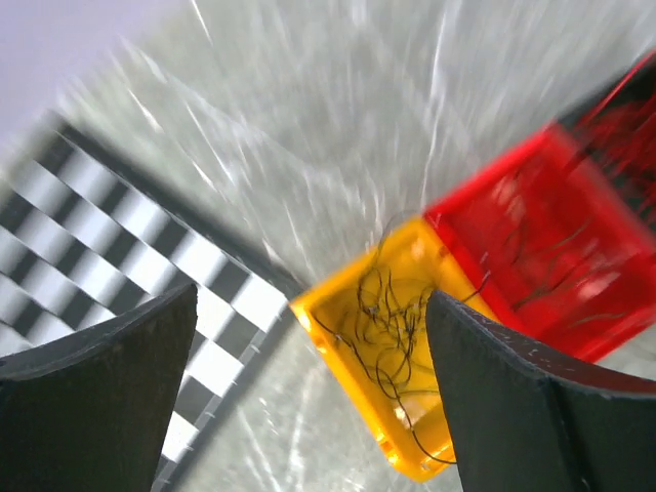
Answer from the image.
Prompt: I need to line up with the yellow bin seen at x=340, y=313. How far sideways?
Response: right: 1.8 cm

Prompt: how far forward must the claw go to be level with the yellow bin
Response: 11.0 cm

